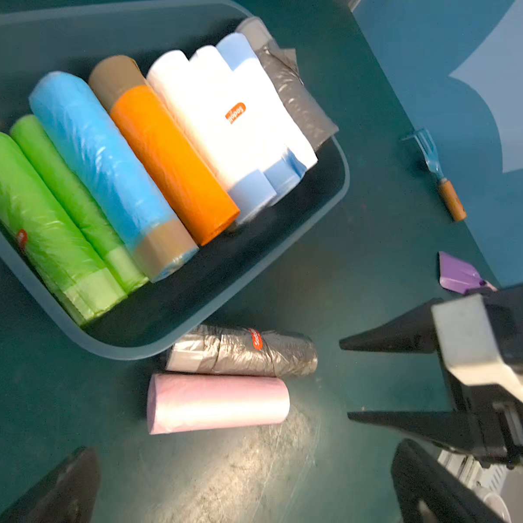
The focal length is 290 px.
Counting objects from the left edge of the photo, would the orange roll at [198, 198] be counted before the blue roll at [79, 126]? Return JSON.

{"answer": "no"}

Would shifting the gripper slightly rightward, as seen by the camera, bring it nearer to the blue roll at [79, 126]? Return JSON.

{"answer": "no"}

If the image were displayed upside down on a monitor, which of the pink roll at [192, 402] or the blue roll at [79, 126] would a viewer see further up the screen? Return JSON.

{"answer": "the pink roll"}

